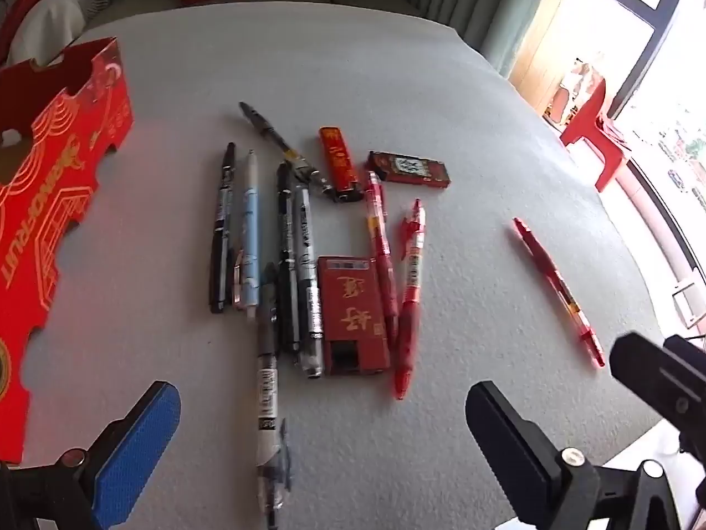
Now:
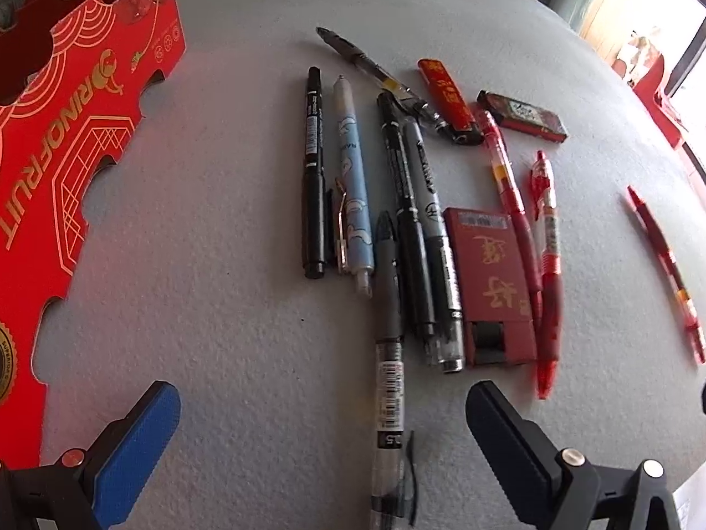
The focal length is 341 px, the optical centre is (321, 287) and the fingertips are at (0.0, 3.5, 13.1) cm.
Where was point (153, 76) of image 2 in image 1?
[107, 149]
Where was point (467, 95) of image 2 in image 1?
[357, 157]
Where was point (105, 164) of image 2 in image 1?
[71, 225]
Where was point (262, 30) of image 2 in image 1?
[197, 103]
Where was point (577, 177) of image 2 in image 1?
[457, 217]
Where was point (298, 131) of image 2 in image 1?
[215, 198]
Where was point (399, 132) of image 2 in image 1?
[289, 197]
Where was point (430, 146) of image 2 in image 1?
[316, 206]
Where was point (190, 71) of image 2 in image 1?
[136, 143]
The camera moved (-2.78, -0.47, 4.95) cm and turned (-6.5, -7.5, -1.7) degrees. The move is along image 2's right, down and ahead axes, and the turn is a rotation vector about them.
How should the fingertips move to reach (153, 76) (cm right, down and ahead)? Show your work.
Same point in image 1: (107, 149)
Lens distortion: too large to triangulate
Depth by eye ≈ 16.2 cm
Right of the camera ≈ -10.4 cm
Down from the camera ≈ -13.1 cm
From the fingertips = (right, down, depth) - fingertips = (-10.4, -13.1, 16.2) - (0.0, 3.5, 13.1) = (-10.4, -16.6, 3.1) cm
Is that point where the fingertips would close? no
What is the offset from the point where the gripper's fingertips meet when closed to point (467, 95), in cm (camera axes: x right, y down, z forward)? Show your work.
Same point in image 1: (357, 157)
Lens distortion: too large to triangulate
Depth by eye ≈ 17.2 cm
Right of the camera ≈ 9.0 cm
Down from the camera ≈ -11.8 cm
From the fingertips = (right, down, depth) - fingertips = (9.0, -11.8, 17.2) - (0.0, 3.5, 13.1) = (9.0, -15.3, 4.1) cm
Is that point where the fingertips would close? no
